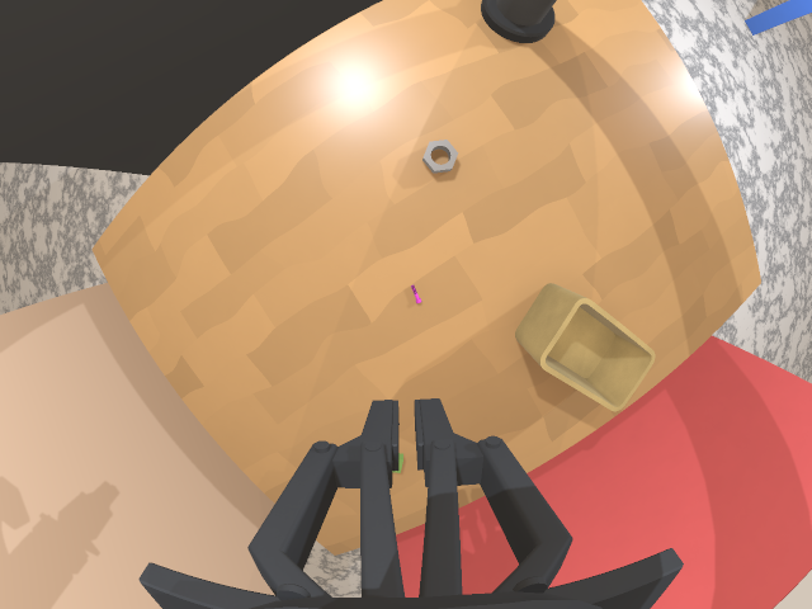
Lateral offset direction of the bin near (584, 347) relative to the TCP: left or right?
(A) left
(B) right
B
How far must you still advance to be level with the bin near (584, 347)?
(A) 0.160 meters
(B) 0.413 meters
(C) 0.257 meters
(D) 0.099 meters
C
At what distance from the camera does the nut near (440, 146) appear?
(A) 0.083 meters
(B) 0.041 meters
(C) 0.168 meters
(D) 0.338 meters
D
